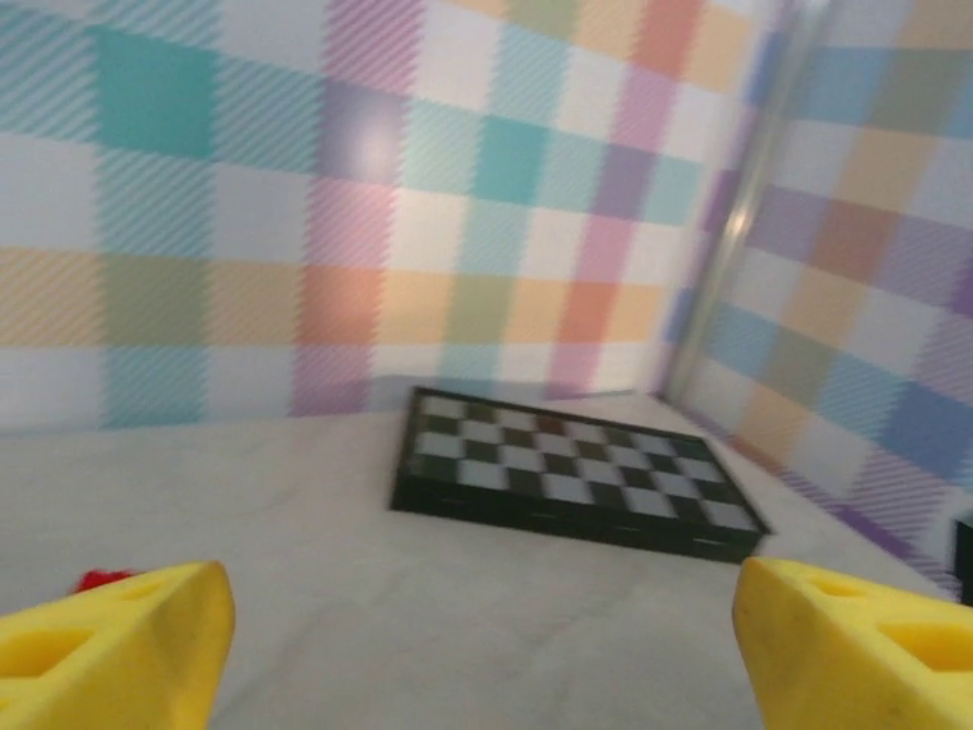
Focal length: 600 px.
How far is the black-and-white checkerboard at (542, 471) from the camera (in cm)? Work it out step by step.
True size ~ 34.9 cm
Endpoints: (403, 447), (752, 508)
Size in pixels = sqrt((752 - 403)**2 + (508 - 447)**2) = 354 px
Depth = focal length * true size / size in pixels = 600 * 34.9 / 354 = 59.2 cm
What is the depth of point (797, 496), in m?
0.71
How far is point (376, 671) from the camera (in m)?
0.38
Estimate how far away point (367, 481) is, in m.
0.57
